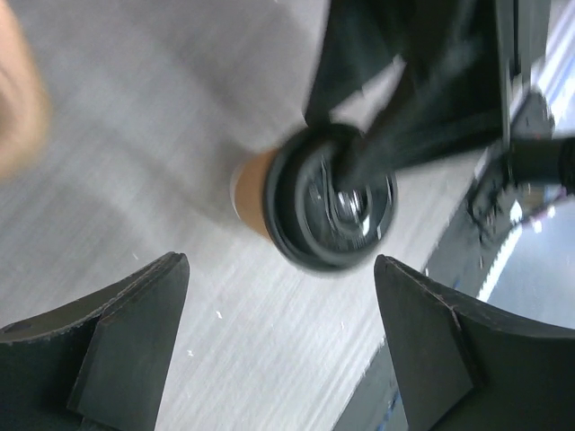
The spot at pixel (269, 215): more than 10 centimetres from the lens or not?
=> Yes
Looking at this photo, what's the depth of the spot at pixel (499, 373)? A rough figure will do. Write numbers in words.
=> Six centimetres
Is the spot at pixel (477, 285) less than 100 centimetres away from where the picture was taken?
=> Yes
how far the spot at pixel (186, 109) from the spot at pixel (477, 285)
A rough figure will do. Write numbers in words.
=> Thirty-nine centimetres
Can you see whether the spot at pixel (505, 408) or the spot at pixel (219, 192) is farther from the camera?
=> The spot at pixel (219, 192)
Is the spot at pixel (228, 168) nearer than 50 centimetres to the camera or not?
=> Yes
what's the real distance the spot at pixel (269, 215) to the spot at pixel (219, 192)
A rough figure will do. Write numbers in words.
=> Nine centimetres
